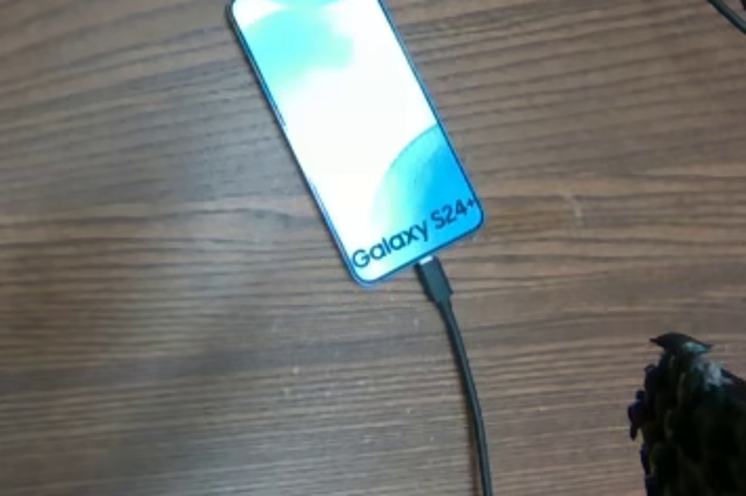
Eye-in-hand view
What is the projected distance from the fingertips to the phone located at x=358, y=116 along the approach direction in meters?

0.244 m

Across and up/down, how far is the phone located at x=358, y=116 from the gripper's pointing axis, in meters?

Right by 0.043 m, down by 0.063 m

